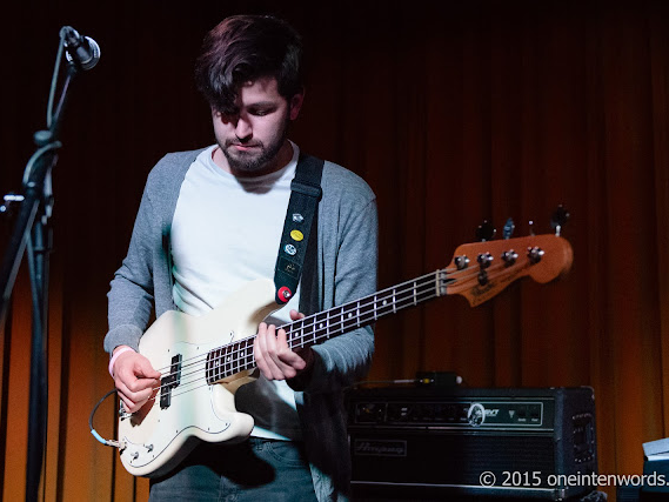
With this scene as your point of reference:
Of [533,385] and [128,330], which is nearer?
[128,330]

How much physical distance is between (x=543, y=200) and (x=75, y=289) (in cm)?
243

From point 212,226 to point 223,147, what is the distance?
0.61 ft

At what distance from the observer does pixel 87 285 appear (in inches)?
144

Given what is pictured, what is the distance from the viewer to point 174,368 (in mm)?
1695

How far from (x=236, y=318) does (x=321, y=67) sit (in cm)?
346

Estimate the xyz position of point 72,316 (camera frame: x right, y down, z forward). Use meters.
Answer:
(-1.25, 0.31, 3.59)

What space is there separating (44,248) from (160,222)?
2.27ft

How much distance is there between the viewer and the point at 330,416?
1589mm

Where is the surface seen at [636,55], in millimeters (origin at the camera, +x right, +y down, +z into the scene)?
(1558, -1006, 3850)

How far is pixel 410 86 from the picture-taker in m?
4.51

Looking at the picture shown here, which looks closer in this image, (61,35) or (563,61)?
(61,35)

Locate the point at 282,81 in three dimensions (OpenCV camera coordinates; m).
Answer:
(-0.12, -0.40, 1.76)

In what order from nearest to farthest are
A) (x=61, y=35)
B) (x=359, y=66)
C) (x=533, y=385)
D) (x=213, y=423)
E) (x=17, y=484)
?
(x=61, y=35) < (x=213, y=423) < (x=17, y=484) < (x=533, y=385) < (x=359, y=66)

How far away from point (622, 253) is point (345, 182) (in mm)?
2408

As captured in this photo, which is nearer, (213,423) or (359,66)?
(213,423)

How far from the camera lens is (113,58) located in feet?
12.7

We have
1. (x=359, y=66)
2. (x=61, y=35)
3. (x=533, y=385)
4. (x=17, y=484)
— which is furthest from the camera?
(x=359, y=66)

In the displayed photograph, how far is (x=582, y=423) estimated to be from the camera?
7.62ft

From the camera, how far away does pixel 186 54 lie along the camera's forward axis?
14.3 feet

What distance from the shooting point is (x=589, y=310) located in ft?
12.3

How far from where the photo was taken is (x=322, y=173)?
1.78 m

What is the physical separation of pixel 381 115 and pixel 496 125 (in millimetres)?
755
